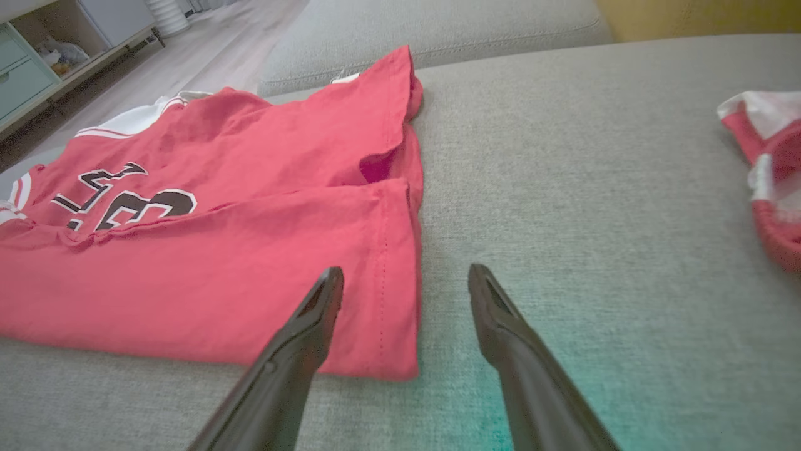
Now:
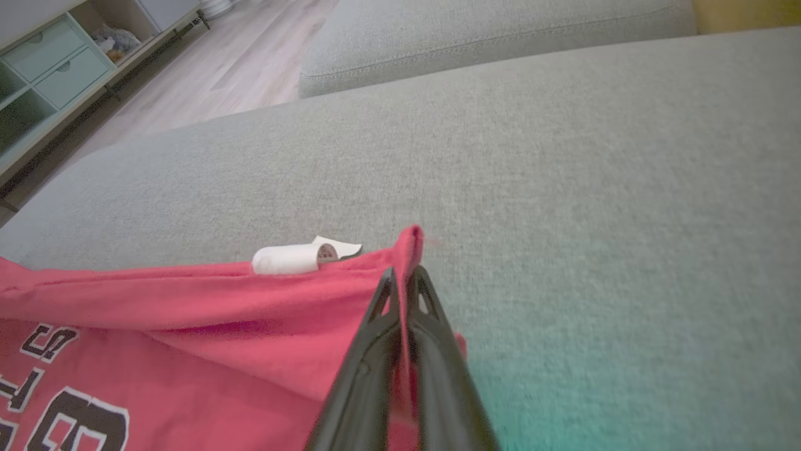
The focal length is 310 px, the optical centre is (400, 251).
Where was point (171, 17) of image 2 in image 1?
[124, 34]
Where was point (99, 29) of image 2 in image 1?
[43, 42]
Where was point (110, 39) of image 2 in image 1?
[55, 52]
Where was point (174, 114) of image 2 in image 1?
hidden
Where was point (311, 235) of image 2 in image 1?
hidden
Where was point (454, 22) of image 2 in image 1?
[404, 35]
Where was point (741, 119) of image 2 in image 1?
[637, 97]
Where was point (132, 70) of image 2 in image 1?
[80, 85]
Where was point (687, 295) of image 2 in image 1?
[590, 222]
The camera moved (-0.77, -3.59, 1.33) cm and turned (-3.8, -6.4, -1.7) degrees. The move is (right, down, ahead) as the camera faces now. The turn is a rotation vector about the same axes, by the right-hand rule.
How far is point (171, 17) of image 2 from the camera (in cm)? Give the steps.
Same point in image 1: (124, 34)
Lens distortion: too large to triangulate
Depth ≈ 200.0 cm
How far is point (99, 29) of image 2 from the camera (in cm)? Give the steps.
Same point in image 1: (43, 42)
Lens distortion: too large to triangulate
Depth ≈ 177.3 cm
